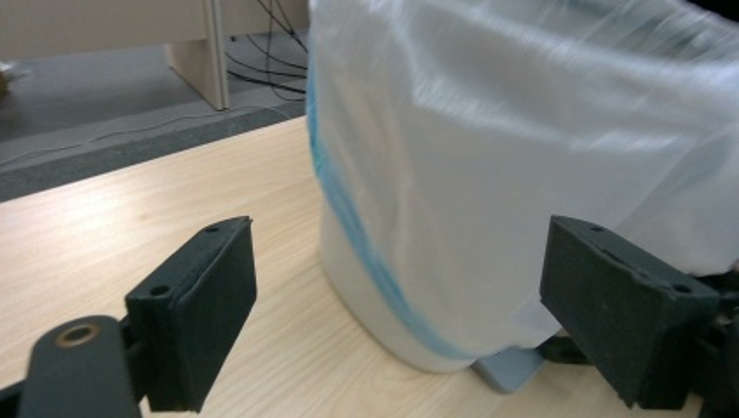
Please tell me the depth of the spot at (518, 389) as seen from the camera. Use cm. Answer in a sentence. The depth of the spot at (518, 389) is 29.2 cm.
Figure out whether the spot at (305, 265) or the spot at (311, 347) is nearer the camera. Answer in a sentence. Comparing how far the spot at (311, 347) and the spot at (305, 265) are from the camera, the nearer is the spot at (311, 347).
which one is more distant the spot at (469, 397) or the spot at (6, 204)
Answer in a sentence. Of the spot at (469, 397) and the spot at (6, 204), the one with the larger depth is the spot at (6, 204).
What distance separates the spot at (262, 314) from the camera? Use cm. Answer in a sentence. The spot at (262, 314) has a depth from the camera of 30.3 cm.
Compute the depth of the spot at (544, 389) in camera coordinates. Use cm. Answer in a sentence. The depth of the spot at (544, 389) is 29.6 cm.
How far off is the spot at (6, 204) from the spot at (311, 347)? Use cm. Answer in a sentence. Measured point to point, the spot at (311, 347) and the spot at (6, 204) are 30.8 cm apart.
